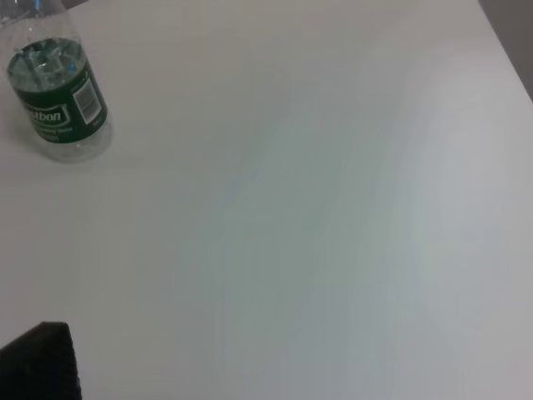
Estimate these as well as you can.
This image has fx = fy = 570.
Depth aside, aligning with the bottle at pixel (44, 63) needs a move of 7.0 inches left and 1.1 inches up.
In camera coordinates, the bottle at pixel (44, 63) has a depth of 15.6 inches.
